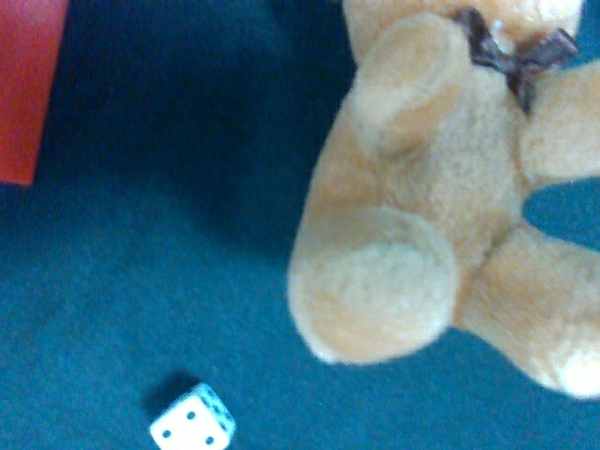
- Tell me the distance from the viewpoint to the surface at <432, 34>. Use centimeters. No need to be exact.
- 11cm
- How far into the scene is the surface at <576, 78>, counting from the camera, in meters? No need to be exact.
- 0.12m
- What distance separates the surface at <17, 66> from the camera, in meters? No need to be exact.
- 0.15m
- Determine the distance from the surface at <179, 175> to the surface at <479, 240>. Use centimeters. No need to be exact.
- 9cm
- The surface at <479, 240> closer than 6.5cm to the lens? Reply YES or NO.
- NO
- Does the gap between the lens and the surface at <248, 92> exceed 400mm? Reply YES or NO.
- NO
